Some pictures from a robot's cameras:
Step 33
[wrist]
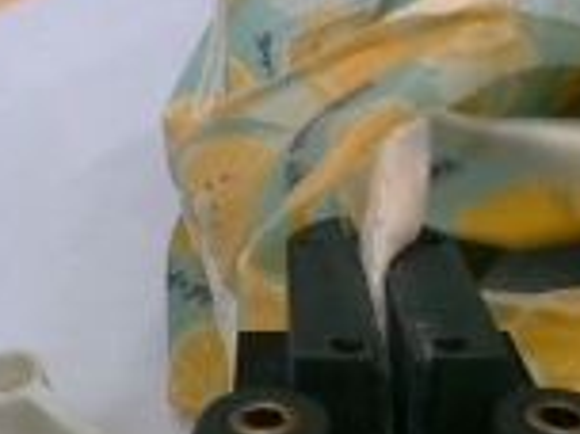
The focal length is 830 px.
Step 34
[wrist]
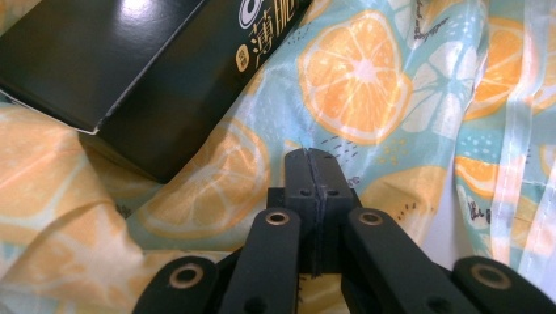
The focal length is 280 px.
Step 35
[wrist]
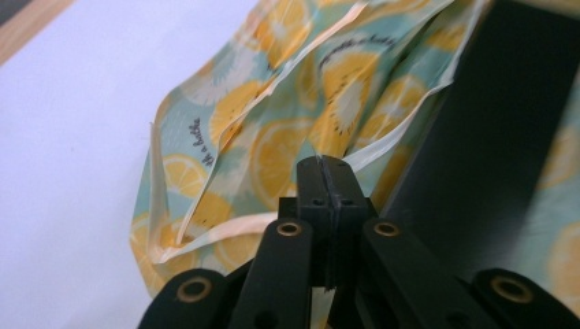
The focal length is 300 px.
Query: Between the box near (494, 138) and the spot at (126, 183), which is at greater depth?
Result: the spot at (126, 183)
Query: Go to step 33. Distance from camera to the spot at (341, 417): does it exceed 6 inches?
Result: no
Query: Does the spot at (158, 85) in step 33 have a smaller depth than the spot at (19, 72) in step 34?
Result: no
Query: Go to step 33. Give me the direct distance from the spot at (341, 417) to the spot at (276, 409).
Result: 0.4 inches
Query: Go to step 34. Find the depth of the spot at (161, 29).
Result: 3.3 inches
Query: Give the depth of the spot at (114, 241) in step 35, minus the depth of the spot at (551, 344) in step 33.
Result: 1.6 inches
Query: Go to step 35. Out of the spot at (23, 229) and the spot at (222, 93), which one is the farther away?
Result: the spot at (23, 229)
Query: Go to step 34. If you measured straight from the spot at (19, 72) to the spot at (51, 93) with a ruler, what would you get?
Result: 0.5 inches
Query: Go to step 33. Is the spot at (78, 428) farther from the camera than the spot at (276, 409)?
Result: yes
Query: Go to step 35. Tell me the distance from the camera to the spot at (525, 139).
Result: 4.8 inches
